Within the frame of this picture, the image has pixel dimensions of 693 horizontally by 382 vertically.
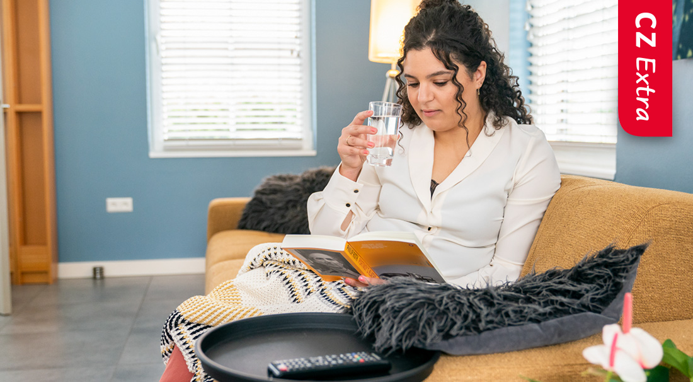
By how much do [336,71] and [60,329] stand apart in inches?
89.0

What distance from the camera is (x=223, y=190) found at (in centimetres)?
388

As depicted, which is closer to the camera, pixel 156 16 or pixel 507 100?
pixel 507 100

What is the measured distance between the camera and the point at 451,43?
5.07ft

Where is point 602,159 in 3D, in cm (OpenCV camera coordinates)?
(94, -11, 214)

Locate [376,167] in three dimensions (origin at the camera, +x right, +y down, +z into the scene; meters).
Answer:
(0.09, -0.07, 1.66)

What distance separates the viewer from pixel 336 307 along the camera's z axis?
121 centimetres

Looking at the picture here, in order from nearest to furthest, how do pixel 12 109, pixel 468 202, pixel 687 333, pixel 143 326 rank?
pixel 687 333 < pixel 468 202 < pixel 143 326 < pixel 12 109

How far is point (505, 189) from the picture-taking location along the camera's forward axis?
153 centimetres

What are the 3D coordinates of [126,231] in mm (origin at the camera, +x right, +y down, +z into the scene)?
(-1439, 266, 3809)

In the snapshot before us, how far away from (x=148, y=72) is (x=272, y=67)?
80 cm

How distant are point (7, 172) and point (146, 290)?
99cm

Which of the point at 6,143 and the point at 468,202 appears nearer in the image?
the point at 468,202

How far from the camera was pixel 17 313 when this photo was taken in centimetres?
294

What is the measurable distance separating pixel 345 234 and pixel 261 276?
0.29 meters

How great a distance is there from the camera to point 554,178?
1.56 m

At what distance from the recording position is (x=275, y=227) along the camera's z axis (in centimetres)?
298

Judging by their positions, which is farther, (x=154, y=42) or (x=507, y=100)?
(x=154, y=42)

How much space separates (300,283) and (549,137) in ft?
5.57

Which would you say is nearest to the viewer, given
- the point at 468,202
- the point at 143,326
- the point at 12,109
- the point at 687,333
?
the point at 687,333

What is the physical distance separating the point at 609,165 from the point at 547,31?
852mm

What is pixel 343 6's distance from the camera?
152 inches

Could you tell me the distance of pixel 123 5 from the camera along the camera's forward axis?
3.63 metres
